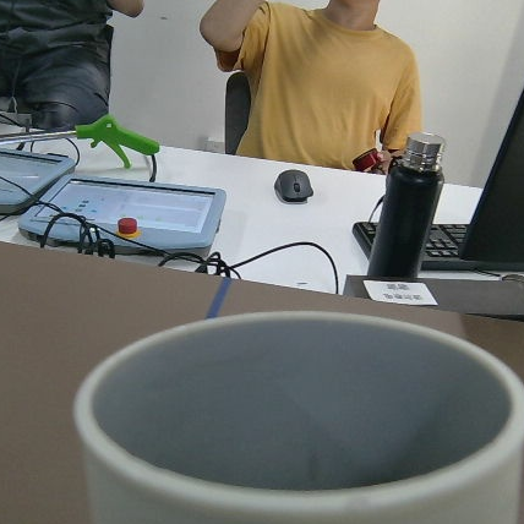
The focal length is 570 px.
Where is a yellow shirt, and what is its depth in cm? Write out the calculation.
Pixel: (332, 85)
Opposite edges: (249, 77), (419, 100)
Size in pixels = √((419 − 249)² + (100 − 77)²) = 172 px
Physical size ≈ 47.0 cm
Depth = focal length × physical size / size in pixels = 570 × 47.0 / 172 = 155.8 cm
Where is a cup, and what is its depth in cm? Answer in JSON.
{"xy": [274, 440], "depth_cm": 14.7}
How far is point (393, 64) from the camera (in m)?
1.509
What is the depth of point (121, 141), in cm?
110.7
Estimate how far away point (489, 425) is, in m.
0.116
